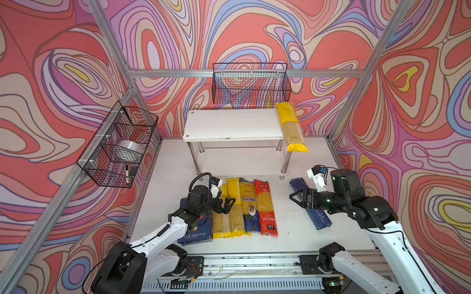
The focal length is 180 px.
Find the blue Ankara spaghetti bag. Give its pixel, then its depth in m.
(250, 200), 0.913 m
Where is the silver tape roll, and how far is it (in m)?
(128, 146), 0.748 m
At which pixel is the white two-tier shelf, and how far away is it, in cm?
(257, 124), 80.2 cm
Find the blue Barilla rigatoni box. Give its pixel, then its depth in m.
(202, 231), 0.773 m
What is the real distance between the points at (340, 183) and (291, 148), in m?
0.223
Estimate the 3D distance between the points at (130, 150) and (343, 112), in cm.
117.8
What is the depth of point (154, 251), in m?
0.473
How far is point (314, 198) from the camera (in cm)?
58.4
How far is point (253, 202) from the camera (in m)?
0.909
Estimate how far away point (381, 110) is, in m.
0.839
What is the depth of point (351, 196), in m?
0.493
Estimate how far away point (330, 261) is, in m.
0.647
